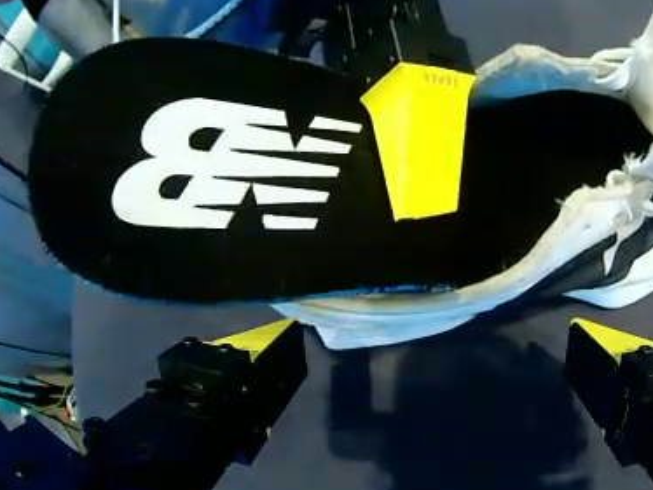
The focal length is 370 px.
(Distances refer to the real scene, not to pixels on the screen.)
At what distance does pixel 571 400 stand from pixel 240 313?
198 millimetres

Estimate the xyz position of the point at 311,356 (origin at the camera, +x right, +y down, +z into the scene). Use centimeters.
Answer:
(-1.1, 6.4, 20.6)

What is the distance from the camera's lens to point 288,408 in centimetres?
20.3

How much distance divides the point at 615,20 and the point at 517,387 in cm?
28.7

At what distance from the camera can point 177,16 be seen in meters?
0.366

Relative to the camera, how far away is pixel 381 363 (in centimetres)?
19.1

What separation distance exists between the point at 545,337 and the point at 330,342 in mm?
113

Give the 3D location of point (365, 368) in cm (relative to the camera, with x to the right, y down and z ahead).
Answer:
(1.8, 6.8, 19.4)

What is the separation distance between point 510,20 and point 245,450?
11.89 inches

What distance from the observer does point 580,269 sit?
10.7 cm

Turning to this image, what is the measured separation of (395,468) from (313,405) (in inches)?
2.25

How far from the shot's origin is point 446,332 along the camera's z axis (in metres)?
0.183

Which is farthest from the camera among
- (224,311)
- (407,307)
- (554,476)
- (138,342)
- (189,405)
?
(138,342)

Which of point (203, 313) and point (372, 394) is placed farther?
point (203, 313)

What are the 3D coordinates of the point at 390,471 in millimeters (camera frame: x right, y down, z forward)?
(25, 127, 175)

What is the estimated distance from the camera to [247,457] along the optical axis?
0.079m

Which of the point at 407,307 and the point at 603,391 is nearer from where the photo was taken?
the point at 603,391

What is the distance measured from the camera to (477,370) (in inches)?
6.78

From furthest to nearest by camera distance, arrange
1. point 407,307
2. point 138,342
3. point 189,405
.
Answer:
point 138,342 → point 407,307 → point 189,405

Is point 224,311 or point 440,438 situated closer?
point 440,438

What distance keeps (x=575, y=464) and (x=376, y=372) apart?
123mm

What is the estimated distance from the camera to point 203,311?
23.9 centimetres

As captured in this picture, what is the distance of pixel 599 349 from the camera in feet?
0.248
